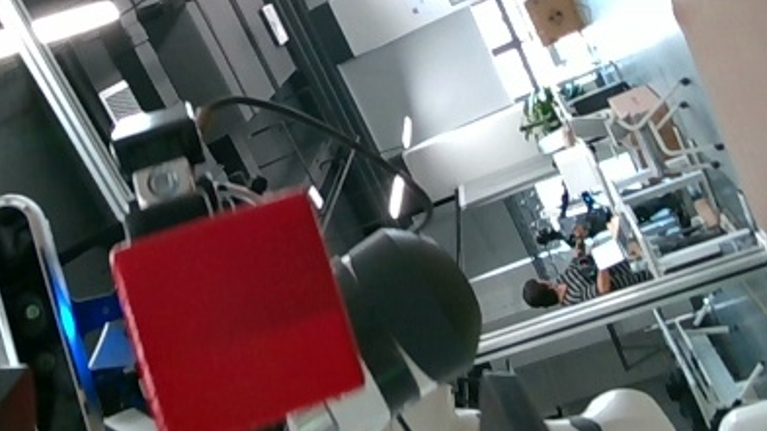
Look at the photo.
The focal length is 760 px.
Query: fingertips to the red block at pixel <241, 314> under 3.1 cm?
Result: no
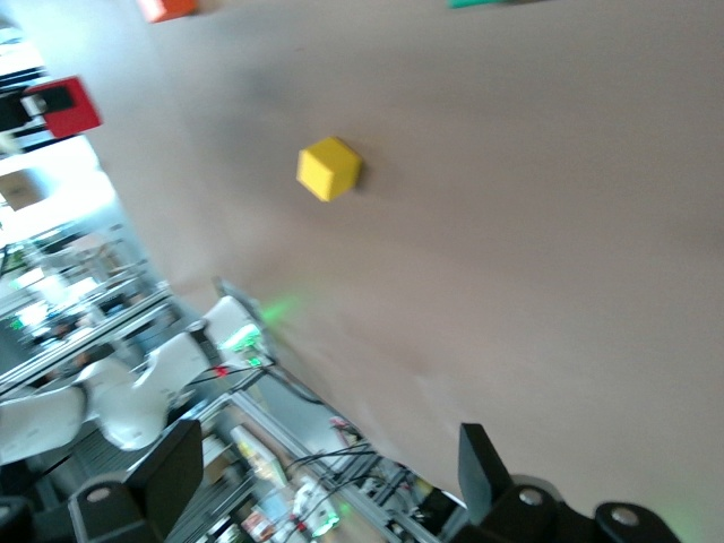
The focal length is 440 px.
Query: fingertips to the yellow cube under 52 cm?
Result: yes
